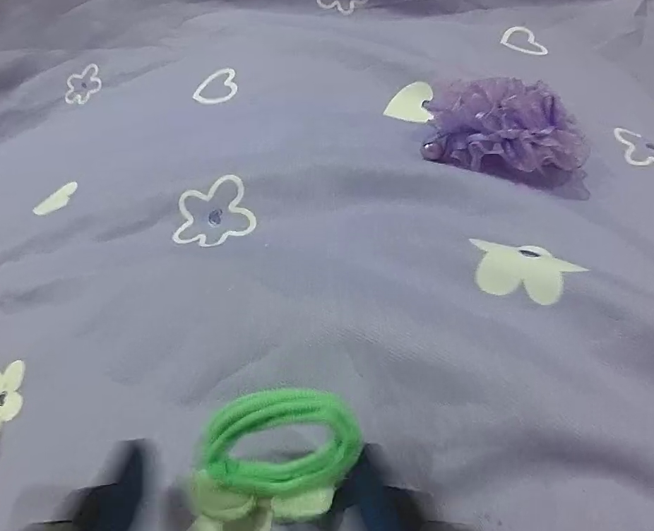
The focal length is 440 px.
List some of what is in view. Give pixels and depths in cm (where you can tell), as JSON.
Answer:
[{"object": "purple ruffled scrunchie", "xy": [510, 133], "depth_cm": 17.7}, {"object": "green hair tie", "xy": [281, 435]}]

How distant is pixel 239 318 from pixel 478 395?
0.303ft

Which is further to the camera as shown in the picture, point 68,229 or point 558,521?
point 68,229

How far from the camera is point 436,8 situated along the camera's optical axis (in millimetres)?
305

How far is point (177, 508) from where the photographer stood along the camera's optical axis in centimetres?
11.7

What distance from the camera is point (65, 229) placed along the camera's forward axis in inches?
9.27

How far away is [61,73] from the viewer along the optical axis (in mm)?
339

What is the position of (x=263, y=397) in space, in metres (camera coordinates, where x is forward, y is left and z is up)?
(0.108, 0.016, -0.034)

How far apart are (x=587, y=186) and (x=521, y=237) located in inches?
2.61

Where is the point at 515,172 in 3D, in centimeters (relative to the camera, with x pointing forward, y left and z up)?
(18.1, -8.5, 4.4)

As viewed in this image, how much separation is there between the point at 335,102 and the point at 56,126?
25.2 centimetres

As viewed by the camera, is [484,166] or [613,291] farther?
[484,166]

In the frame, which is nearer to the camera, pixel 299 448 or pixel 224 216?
pixel 299 448

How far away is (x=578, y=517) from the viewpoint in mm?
92

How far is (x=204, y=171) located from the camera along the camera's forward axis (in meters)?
0.236

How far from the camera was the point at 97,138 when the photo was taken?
29.8cm

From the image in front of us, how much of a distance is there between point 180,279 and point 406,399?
4.45 inches

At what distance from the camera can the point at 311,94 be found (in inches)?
10.76
